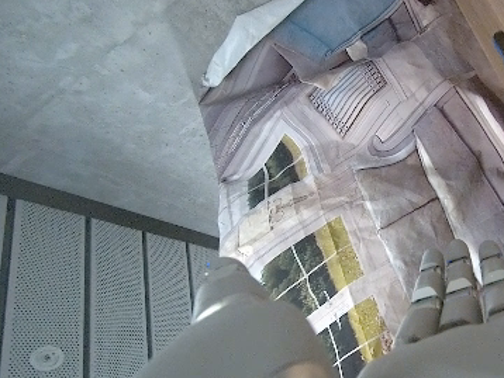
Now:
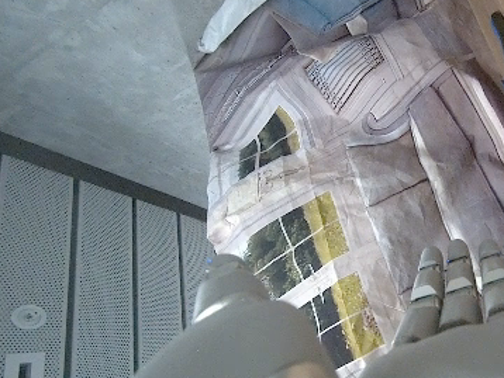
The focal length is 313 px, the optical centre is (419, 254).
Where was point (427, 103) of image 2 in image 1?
[432, 122]
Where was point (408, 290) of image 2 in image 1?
hidden
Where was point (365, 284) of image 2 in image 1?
[382, 308]
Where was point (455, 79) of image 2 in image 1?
[459, 97]
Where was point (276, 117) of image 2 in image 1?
[283, 145]
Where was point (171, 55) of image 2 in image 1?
[176, 91]
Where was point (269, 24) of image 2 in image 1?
[271, 55]
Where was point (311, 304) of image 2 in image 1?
[329, 330]
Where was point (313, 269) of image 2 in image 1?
[328, 295]
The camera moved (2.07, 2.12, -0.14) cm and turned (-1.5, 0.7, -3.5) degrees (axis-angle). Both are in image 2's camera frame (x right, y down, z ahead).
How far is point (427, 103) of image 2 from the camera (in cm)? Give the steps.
Match in image 1: (432, 122)
Lens distortion: small, but non-square pixels can throw off triangulation
Depth by eye ≈ 71.5 cm
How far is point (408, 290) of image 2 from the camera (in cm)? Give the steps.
Match in image 1: hidden, so can't triangulate
Depth by eye ≈ 64.9 cm
